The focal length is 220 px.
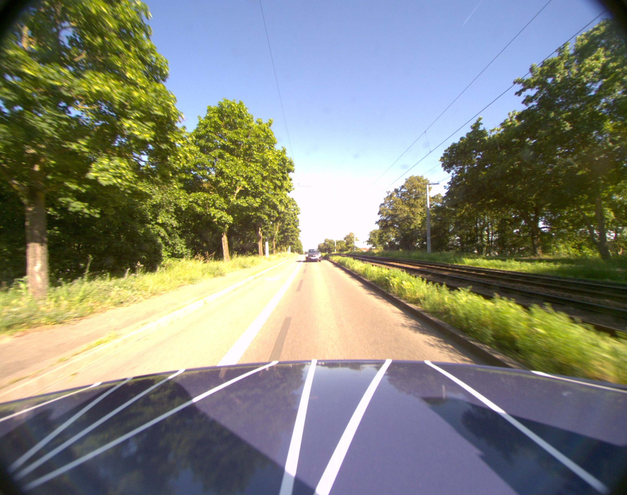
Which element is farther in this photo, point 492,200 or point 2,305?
point 492,200

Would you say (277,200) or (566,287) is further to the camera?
(277,200)

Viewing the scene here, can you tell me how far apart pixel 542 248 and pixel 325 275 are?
2696cm

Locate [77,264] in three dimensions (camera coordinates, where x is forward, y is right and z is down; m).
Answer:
(9.94, -10.71, 0.66)

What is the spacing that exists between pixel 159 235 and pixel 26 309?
959cm

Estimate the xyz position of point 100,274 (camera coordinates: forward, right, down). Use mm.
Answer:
(9718, -9438, 1105)

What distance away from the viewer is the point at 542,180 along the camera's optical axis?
13.5 metres

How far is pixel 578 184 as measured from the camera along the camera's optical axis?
40.8 ft

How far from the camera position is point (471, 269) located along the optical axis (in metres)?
12.7

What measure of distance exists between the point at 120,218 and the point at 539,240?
35685mm

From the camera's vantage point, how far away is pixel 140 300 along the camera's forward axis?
6788 mm

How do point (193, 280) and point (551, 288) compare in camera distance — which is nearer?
point (551, 288)

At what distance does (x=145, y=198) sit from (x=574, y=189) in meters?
21.3

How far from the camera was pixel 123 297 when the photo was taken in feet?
21.1

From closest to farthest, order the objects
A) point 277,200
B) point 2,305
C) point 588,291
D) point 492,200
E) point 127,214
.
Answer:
point 2,305 → point 588,291 → point 127,214 → point 277,200 → point 492,200

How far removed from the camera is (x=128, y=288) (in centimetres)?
705

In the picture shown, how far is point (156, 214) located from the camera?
522 inches

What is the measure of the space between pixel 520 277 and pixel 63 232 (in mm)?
19994

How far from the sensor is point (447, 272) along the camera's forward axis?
12.6 m

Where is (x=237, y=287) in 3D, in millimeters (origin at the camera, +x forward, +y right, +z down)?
(9742, -3435, 1634)

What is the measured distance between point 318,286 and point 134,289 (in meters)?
6.72

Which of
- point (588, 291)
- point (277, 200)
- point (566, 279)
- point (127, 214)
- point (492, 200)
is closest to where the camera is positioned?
point (588, 291)

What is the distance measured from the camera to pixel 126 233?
434 inches
